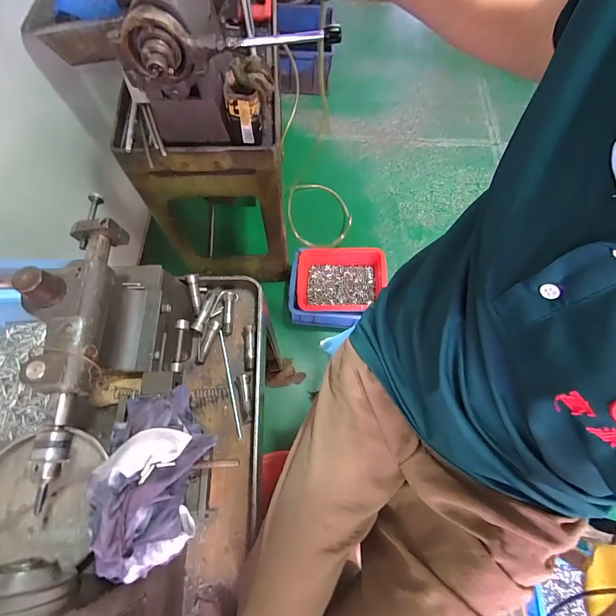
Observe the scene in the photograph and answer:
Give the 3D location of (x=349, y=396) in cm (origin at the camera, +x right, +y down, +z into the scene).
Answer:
(5.3, 11.2, 43.0)

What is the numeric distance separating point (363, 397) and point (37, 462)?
1.135 ft

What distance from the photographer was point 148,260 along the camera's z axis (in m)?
1.44

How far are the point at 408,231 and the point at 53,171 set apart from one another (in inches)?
51.63

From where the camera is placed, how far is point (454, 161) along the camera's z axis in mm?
1691

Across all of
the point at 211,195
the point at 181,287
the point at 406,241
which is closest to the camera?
the point at 181,287

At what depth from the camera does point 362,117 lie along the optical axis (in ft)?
5.98

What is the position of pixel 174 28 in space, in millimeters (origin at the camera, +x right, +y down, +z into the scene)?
(-214, -447, 544)

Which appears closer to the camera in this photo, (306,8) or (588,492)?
(588,492)

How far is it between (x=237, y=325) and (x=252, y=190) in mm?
423

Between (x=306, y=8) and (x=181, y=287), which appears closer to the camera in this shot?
(x=181, y=287)

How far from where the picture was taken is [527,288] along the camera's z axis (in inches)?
8.79

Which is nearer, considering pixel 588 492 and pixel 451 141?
pixel 588 492

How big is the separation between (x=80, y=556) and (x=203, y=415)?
0.24m

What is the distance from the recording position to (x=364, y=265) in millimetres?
1323

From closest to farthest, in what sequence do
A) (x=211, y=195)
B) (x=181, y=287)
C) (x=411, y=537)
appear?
1. (x=411, y=537)
2. (x=181, y=287)
3. (x=211, y=195)

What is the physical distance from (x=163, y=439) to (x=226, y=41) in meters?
0.62

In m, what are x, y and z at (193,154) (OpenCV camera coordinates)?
(-0.257, -0.346, 0.764)

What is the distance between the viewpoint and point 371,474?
1.350 feet

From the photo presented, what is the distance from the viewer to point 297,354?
1.31m

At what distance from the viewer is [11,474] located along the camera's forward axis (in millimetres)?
381

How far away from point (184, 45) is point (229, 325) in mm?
475

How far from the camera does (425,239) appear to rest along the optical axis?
1460 mm
